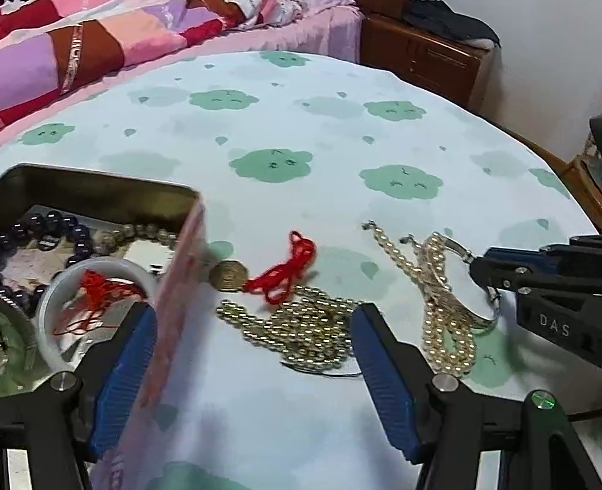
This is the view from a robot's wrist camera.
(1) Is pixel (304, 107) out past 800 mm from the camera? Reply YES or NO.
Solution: NO
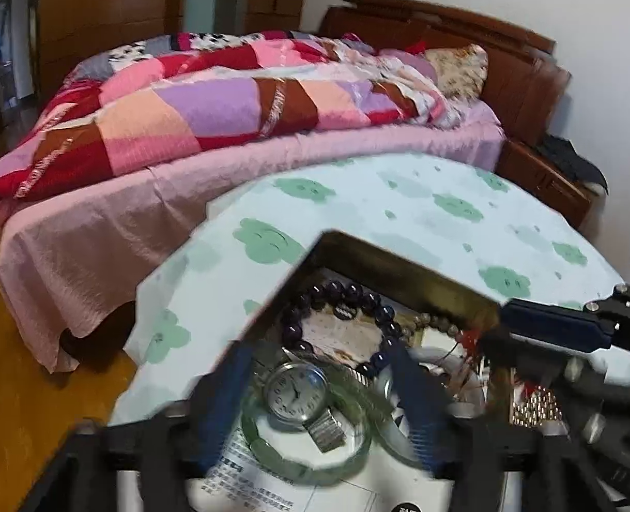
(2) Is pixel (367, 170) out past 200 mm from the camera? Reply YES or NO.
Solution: YES
